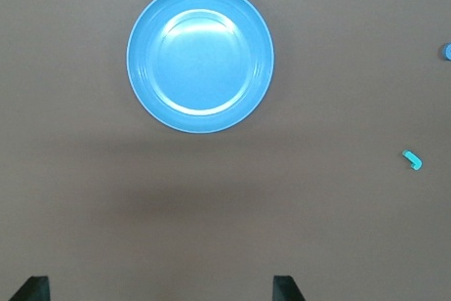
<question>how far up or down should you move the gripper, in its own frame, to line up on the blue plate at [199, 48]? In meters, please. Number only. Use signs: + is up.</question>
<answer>0.158</answer>
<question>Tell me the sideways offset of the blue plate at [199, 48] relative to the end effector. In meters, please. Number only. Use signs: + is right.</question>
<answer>0.028</answer>
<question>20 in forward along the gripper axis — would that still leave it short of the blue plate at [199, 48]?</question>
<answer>no</answer>
